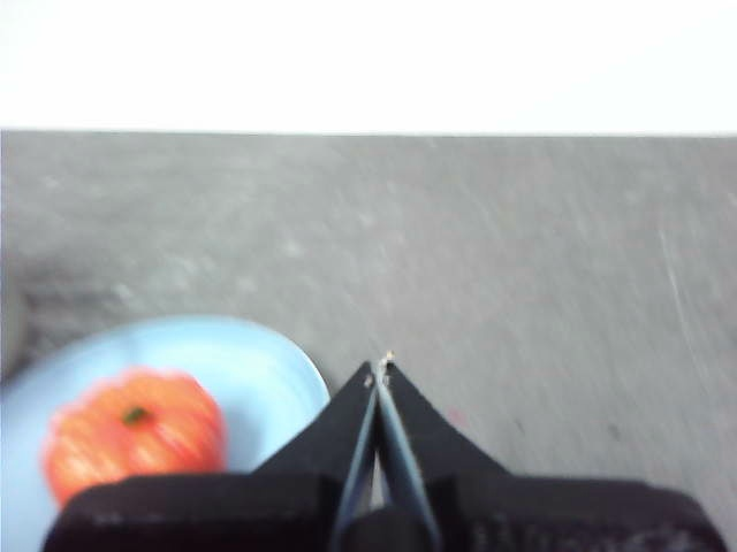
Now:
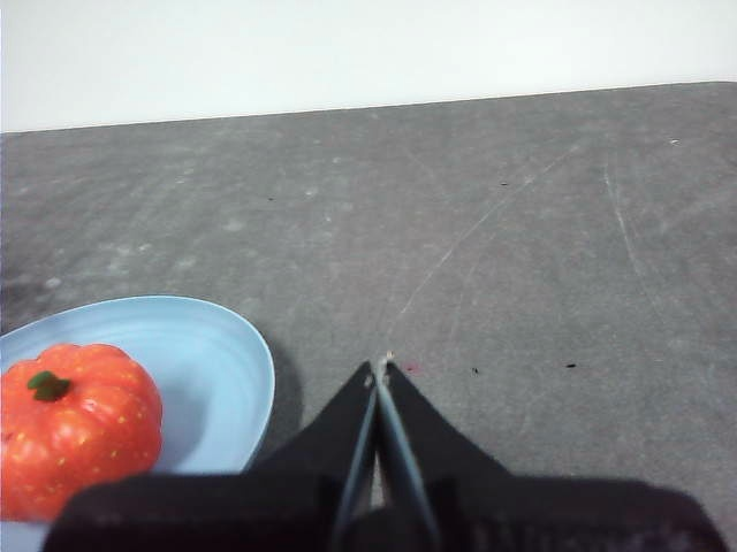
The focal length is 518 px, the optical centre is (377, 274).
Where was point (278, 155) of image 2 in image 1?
[336, 179]
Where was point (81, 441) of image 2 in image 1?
[160, 463]
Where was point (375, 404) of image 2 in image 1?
on the gripper
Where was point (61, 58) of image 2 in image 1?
[140, 66]
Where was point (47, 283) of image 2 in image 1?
[120, 293]
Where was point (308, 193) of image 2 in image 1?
[363, 222]
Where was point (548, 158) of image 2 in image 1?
[603, 205]
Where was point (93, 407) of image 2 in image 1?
[169, 435]
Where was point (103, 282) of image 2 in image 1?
[170, 295]
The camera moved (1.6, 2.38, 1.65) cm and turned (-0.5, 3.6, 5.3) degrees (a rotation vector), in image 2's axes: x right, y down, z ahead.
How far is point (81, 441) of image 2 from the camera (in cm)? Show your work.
In image 1: (160, 463)
Lens distortion: small
Corrected for the turn = (160, 463) rotated by (0.5, -3.6, -5.3) degrees = (140, 484)
Parallax in x = 140 - 81 = 59 px
Pixels from centre = 140 - 377 = -237 px
Depth = (focal length * move right - pixels from centre * move ahead) / parallax = (518 * 1.6 - (-237) * 1.65) / 59 = (828.8 - (-391.05)) / 59 = 1219.85 / 59 = 20.7 cm
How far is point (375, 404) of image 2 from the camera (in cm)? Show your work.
In image 1: it moves with the camera, so can't triangulate
Depth by eye ≈ 10.7 cm
